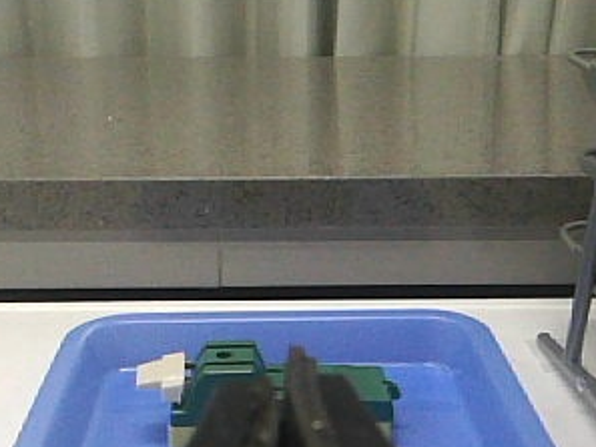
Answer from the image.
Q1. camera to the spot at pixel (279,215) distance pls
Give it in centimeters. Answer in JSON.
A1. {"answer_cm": 72.4}

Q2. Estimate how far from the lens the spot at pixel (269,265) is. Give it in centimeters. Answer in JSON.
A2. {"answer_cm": 74.2}

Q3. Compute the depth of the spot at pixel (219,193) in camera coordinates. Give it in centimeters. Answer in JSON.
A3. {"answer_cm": 71.6}

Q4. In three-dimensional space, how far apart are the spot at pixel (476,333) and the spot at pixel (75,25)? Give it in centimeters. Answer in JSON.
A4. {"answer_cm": 88.7}

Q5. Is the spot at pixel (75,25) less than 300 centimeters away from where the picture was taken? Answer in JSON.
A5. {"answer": true}

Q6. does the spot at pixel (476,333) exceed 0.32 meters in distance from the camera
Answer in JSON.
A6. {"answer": true}

